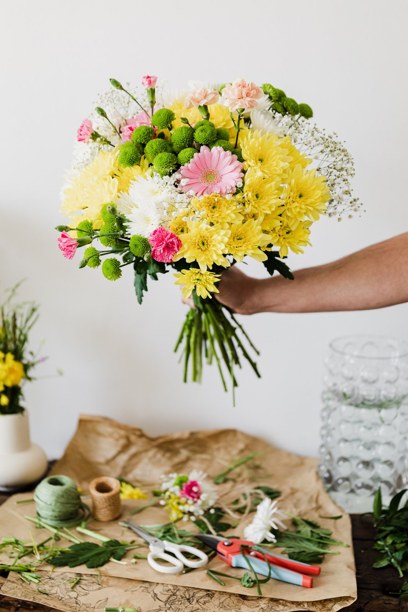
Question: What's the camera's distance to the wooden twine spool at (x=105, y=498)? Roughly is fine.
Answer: 1.3 m

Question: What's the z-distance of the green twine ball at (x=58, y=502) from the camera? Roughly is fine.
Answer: 1.3 m

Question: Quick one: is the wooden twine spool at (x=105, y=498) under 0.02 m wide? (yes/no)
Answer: No

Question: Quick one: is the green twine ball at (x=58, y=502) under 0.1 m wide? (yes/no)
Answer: Yes

